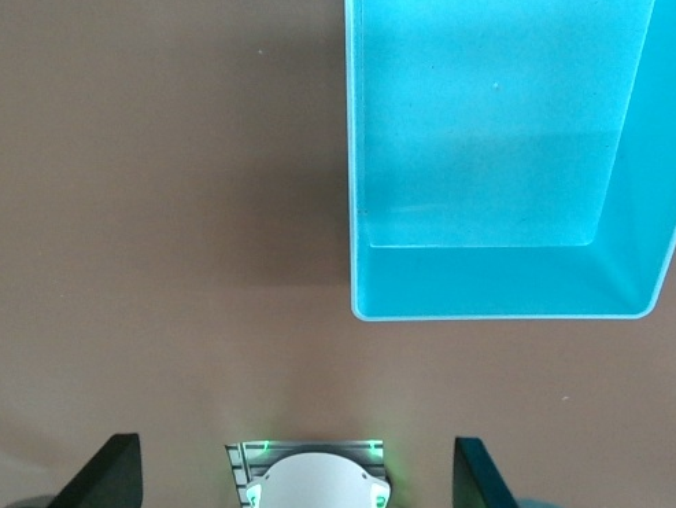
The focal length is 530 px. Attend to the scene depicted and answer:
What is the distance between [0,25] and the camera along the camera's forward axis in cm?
41.6

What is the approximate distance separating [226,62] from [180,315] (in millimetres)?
269

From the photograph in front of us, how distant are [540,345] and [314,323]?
24.4cm

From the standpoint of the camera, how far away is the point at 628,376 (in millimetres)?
589

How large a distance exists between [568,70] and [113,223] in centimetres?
42.4

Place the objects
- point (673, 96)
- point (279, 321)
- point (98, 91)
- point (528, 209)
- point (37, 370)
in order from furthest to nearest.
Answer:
point (37, 370), point (279, 321), point (528, 209), point (98, 91), point (673, 96)

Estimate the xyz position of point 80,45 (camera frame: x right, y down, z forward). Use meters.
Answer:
(-0.207, -0.167, 0.423)

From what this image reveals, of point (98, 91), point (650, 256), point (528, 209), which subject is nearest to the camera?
point (650, 256)

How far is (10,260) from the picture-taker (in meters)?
0.531

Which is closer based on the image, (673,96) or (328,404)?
(673,96)

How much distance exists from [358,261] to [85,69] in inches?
10.76

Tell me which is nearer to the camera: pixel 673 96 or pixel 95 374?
pixel 673 96

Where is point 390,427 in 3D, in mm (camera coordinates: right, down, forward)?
(63, 210, 641)

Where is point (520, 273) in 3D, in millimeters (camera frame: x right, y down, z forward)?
(161, 18, 469)

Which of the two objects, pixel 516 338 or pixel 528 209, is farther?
pixel 516 338

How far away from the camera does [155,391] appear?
2.042ft

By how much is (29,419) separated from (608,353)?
690 millimetres

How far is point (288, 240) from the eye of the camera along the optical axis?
511mm

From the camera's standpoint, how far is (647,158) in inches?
16.03

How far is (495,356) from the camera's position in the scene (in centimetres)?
57.8

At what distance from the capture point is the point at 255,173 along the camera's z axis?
1.563ft

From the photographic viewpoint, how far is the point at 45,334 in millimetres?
581

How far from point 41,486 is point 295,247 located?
537 millimetres
